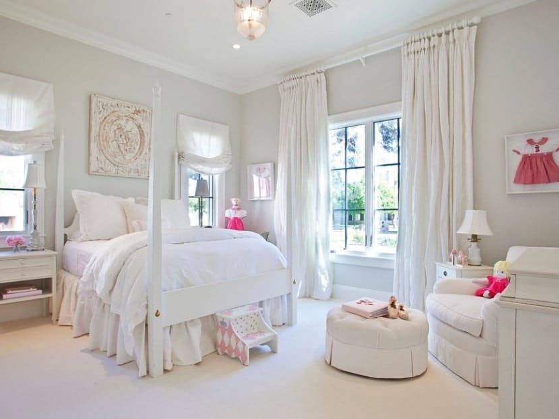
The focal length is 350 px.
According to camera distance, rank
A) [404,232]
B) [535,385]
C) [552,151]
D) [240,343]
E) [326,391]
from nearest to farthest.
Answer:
[535,385]
[326,391]
[240,343]
[552,151]
[404,232]

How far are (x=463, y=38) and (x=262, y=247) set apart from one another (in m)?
2.63

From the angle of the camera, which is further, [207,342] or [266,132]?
[266,132]

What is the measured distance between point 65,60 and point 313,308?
358cm

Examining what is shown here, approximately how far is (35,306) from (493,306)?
12.5 feet

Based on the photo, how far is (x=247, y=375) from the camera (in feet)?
7.21

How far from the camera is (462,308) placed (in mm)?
2211

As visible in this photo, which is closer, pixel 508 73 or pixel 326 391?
pixel 326 391

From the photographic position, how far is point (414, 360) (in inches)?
84.4

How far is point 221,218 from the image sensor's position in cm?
502

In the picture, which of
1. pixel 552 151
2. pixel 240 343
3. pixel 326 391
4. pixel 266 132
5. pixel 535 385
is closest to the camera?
pixel 535 385

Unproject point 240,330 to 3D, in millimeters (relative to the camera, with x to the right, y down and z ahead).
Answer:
(-278, 857, 2482)

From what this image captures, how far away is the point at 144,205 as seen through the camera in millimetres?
3630

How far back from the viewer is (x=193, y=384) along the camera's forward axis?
6.83 feet

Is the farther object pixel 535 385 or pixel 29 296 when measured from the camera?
pixel 29 296

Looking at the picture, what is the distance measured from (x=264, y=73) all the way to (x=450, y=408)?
4.31 metres

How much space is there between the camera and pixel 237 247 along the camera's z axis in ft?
9.31

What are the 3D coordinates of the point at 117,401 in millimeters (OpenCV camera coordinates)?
(-863, 1026, 1878)

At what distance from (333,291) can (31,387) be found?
9.94 feet

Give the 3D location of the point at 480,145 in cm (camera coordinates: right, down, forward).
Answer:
(181, -58, 317)

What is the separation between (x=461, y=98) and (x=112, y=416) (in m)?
3.54

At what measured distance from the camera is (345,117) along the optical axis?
4102 millimetres

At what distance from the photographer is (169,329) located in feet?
7.50
